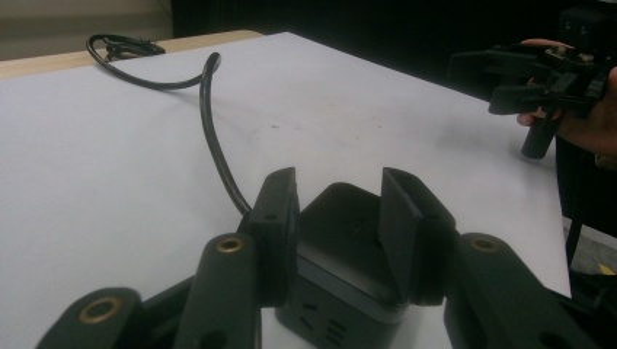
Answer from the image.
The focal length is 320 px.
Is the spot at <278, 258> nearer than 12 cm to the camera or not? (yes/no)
Yes

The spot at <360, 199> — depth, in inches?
6.3 in

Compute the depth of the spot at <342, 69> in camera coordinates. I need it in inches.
20.0 in

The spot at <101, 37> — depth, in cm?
40.6 cm

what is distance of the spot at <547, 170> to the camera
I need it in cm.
35.8 cm

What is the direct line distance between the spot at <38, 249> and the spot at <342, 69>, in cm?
44.5 cm

